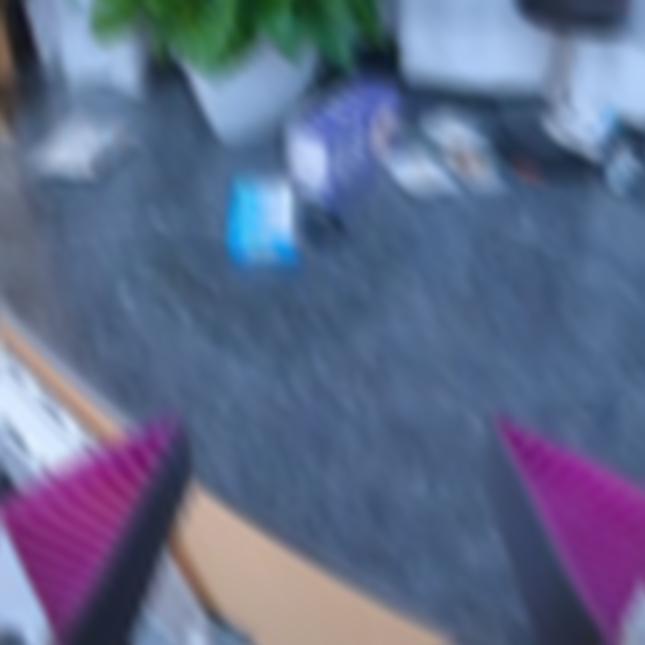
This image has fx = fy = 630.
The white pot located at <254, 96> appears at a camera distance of 0.827 metres.
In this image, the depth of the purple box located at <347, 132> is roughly 0.740 metres.
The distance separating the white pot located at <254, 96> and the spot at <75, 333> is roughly 0.419 metres.
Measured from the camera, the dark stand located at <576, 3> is 0.644 metres away.
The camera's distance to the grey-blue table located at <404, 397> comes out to 0.576 metres.
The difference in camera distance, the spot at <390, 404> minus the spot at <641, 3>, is -0.121 metres.
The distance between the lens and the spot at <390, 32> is 0.899 metres.
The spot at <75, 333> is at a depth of 0.624 metres.
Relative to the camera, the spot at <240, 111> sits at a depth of 0.841 metres.
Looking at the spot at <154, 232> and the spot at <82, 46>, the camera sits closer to the spot at <154, 232>.
